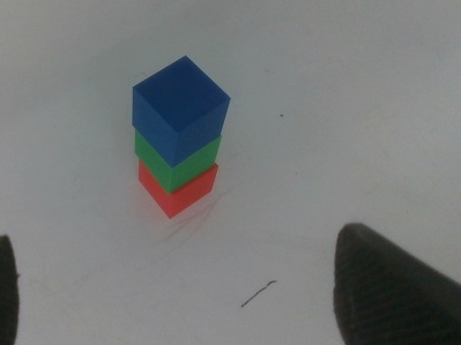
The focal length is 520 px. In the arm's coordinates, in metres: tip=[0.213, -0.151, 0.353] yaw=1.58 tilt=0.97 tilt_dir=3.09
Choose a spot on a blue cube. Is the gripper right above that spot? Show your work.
Blue cube: at (180, 104)
Going straight down, the gripper lands: below the image
Offset right in the image ~ 0.023 m
Offset up in the image ~ 0.186 m
Image right, in the arm's axes = (cos(yaw), sin(yaw)) = (cos(1.58), sin(1.58)) = (-0.009, 1.000)
Image up, in the arm's axes = (-sin(yaw), cos(yaw)) = (-1.000, -0.009)
Move = offset right * image right + offset up * image up = 0.023 * (-0.009, 1.000) + 0.186 * (-1.000, -0.009) = (-0.186, 0.021) m
Target = tip + move = (0.213, -0.151) + (-0.186, 0.021) = (0.027, -0.130) m
Length of the move = sqrt((-0.186)**2 + 0.021**2) = 0.187 m
Lined up (within 0.02 m)? 0.187 >= 0.02, so no
